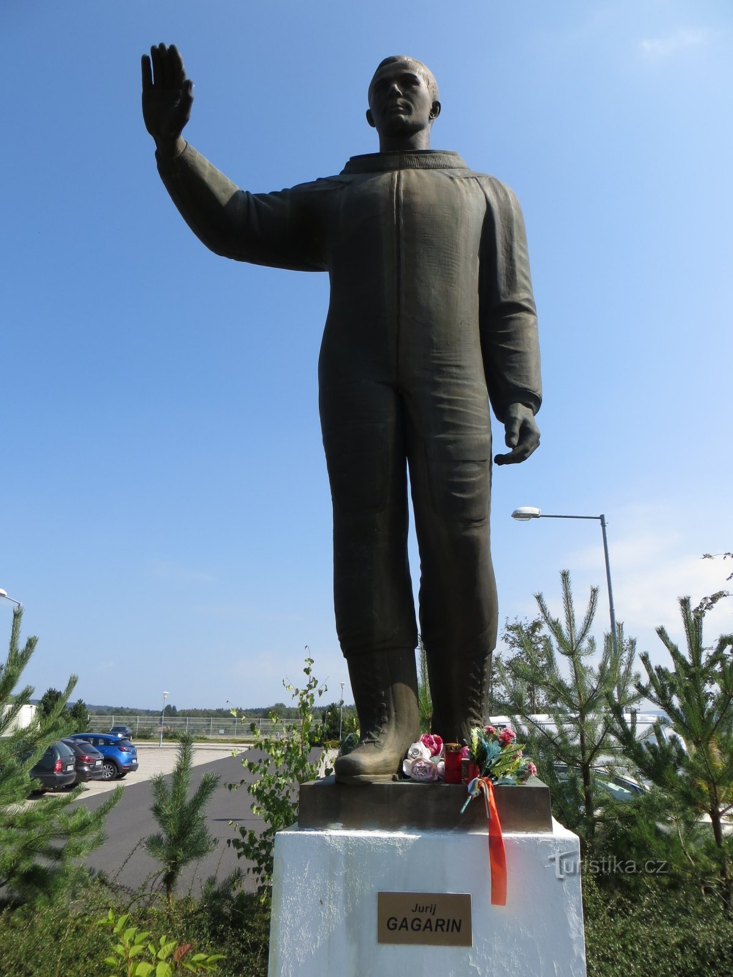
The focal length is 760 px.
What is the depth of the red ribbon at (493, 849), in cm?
231.2
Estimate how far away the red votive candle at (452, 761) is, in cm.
254.9
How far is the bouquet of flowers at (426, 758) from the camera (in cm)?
260.5
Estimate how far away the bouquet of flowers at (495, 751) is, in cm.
253.3
